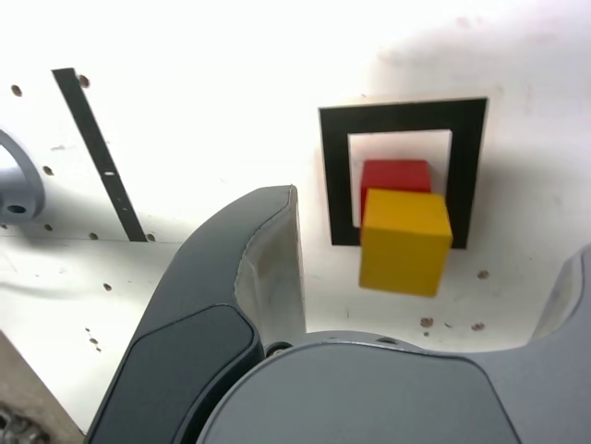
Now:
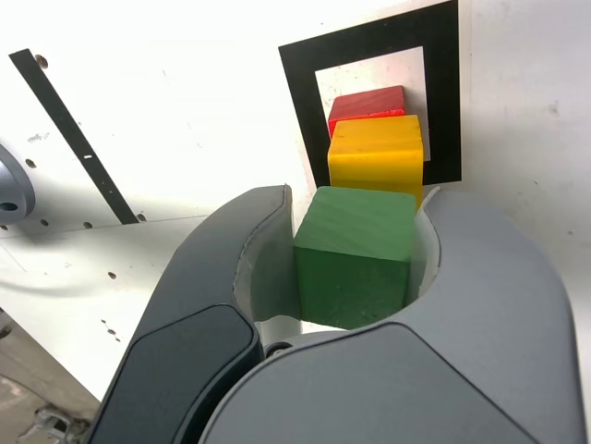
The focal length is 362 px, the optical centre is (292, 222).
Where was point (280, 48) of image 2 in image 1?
[319, 109]
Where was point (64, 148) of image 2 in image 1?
[86, 162]
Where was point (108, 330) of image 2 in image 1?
[90, 339]
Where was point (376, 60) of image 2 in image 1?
[406, 134]
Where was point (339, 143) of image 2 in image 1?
[372, 214]
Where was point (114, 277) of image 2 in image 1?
[110, 288]
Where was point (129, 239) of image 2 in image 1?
[133, 255]
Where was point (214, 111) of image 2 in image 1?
[245, 153]
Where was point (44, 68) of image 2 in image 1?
[85, 88]
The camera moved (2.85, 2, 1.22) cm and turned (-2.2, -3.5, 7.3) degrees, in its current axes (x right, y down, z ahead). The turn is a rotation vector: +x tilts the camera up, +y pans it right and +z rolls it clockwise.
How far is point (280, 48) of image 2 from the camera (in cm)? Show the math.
Match in image 1: (319, 109)
Lens distortion: small
Corrected for the turn = (319, 109) rotated by (2.2, 3.5, -7.3) degrees = (326, 89)
Shift in x = 326 − 280 = 46 px
Pixels from centre = 326 − 292 = 34 px
Depth = (focal length × move right − pixels from centre × move ahead) ÷ shift = (362 × 2.85 − 34 × 1.22) ÷ 46 = (1031.7 − 41.48) ÷ 46 = 990.22 ÷ 46 = 21.5 cm
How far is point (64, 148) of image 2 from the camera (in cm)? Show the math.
Match in image 1: (86, 162)
Lens distortion: small
Corrected for the turn = (86, 162) rotated by (2.2, 3.5, -7.3) degrees = (107, 175)
Shift in x = 107 − 64 = 43 px
Pixels from centre = 107 − 292 = -185 px
Depth = (focal length × move right − pixels from centre × move ahead) ÷ shift = (362 × 2.85 − (-185) × 1.22) ÷ 43 = (1031.7 − (-225.7)) ÷ 43 = 1257.4 ÷ 43 = 29.2 cm
